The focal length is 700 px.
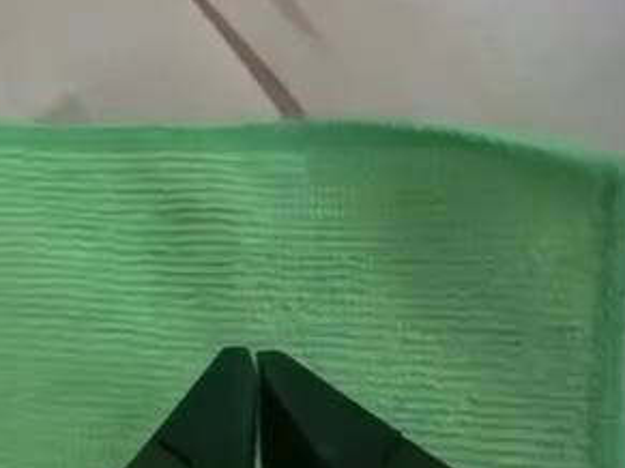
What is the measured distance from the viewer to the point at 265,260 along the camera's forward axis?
0.441ft

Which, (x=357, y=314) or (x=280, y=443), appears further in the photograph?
(x=357, y=314)

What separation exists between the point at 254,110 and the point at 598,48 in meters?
0.064

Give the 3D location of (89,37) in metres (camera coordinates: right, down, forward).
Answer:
(-0.048, -0.042, 0.146)

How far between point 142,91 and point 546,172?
8.0cm

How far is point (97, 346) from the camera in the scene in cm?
13.3

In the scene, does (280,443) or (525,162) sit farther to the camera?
(525,162)

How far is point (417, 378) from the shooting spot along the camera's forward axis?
130 millimetres

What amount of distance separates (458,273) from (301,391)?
55 millimetres

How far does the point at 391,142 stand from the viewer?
0.452 ft

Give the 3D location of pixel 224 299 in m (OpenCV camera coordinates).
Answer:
(-0.017, 0.013, 0.134)

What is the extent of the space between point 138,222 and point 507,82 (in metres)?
0.075

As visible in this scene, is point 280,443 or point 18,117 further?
point 18,117

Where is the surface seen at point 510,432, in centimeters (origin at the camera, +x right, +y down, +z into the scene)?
(3.4, 3.5, 12.7)

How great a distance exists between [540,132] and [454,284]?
0.032 meters

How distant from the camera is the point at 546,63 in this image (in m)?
0.139

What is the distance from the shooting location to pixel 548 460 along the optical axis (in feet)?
0.414

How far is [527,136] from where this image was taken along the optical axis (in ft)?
0.449

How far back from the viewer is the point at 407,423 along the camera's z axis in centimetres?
12.9

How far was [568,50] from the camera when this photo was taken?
140mm

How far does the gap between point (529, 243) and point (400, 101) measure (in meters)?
0.036
